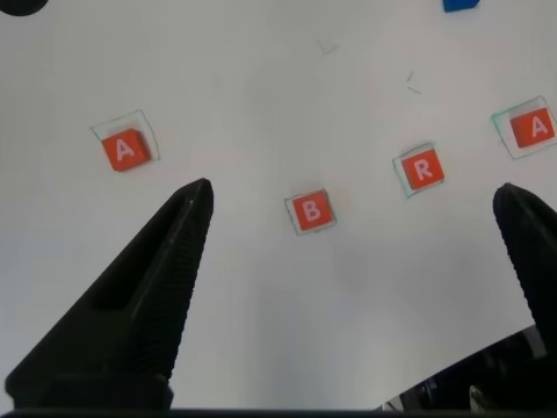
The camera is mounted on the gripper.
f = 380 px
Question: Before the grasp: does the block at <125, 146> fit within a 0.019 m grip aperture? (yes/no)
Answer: No.

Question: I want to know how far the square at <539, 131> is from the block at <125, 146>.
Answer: 37.8 cm.

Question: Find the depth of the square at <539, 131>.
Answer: 34.9 cm.

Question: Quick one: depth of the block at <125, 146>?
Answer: 33.0 cm.

